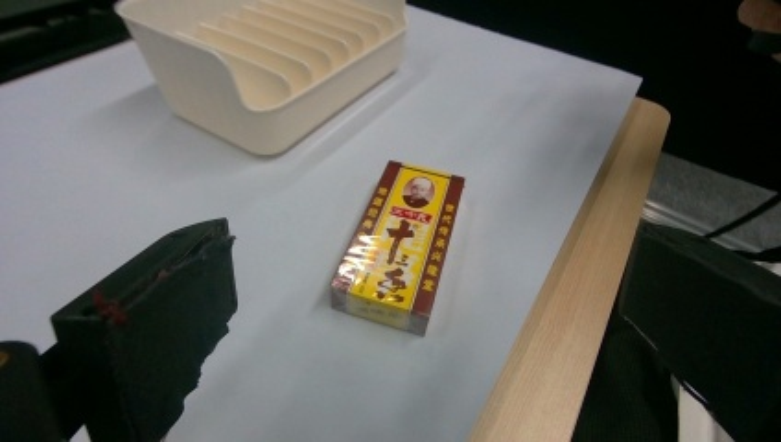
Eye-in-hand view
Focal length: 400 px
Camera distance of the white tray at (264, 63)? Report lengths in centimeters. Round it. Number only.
33
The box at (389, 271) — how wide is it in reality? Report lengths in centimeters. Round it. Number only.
6
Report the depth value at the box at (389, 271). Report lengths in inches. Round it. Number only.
9
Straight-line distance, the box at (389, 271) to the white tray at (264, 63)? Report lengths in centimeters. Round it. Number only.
22
